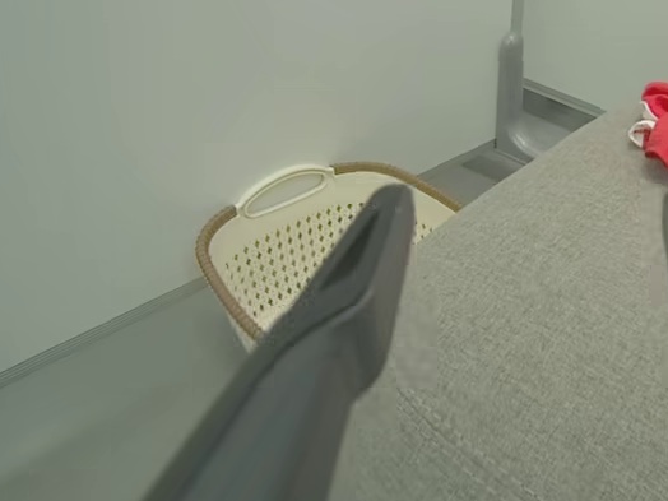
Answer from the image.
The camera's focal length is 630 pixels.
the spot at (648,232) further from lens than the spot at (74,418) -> no
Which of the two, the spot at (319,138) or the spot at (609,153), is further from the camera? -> the spot at (319,138)
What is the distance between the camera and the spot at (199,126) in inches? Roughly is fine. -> 25 inches
